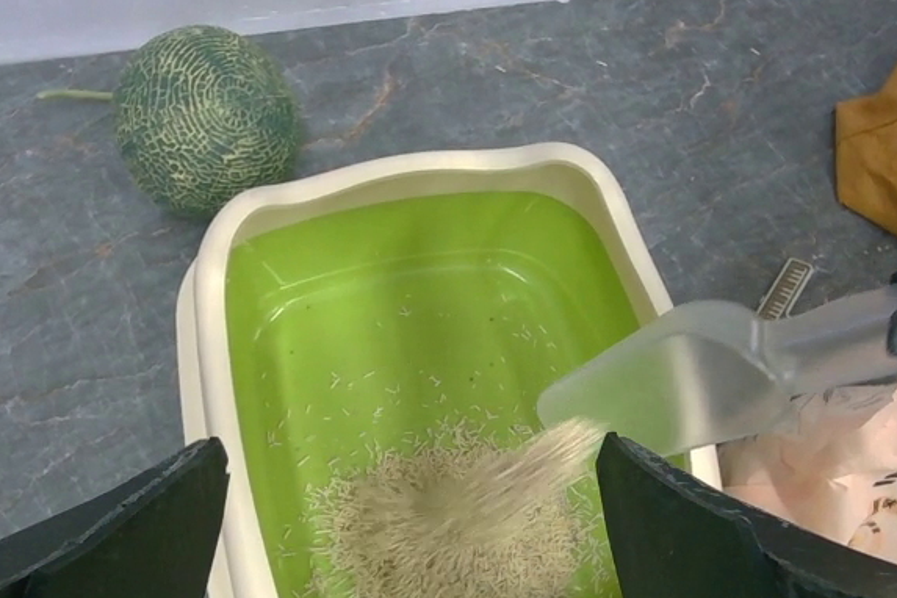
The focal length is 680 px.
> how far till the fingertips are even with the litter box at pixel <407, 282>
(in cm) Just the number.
28.4
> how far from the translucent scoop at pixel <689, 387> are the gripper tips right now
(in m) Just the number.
0.162
